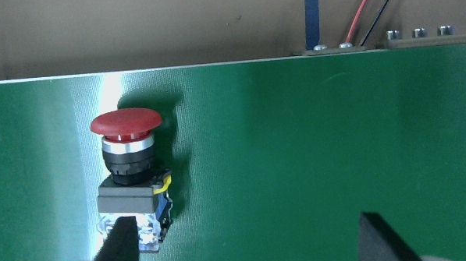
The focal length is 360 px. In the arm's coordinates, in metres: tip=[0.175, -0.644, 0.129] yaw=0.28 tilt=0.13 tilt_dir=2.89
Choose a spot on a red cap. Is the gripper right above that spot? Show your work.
Red cap: pixel (125, 125)
Going straight down, the gripper lands at: (250, 181)
Error right in the picture ≈ -0.067 m
Error up in the picture ≈ 0.039 m
Picture right, in the arm's axes = (cos(yaw), sin(yaw)) = (cos(0.28), sin(0.28)) = (0.961, 0.276)
Picture up, in the arm's axes = (-sin(yaw), cos(yaw)) = (-0.276, 0.961)
Move = error right × picture right + error up × picture up = -0.067 × (0.961, 0.276) + 0.039 × (-0.276, 0.961) = (-0.075, 0.019) m
Target = tip + move = (0.175, -0.644) + (-0.075, 0.019) = (0.100, -0.625) m
Distance to move = √((-0.075)² + 0.019²) = 0.077 m
Lined up (within 0.02 m)? 0.077 ≥ 0.02, so no
